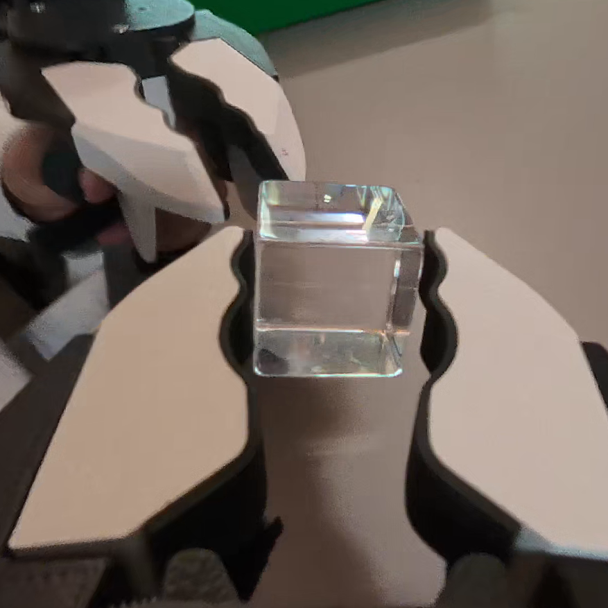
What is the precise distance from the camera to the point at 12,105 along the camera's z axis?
7.27 inches

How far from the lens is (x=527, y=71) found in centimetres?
34.4

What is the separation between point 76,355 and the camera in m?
0.092

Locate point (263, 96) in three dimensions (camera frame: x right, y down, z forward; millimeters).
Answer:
(-13, -73, 188)

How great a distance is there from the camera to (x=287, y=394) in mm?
242

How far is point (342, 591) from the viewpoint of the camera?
0.191 metres

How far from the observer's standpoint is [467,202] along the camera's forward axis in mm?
285

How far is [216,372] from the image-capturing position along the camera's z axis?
0.089 m

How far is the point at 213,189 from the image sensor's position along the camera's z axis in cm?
15.9

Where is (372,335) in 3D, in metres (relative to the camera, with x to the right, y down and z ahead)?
(0.017, 0.006, 0.131)

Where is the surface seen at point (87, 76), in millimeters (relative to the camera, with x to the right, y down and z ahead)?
(-73, -79, 191)

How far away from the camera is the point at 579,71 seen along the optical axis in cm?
33.1
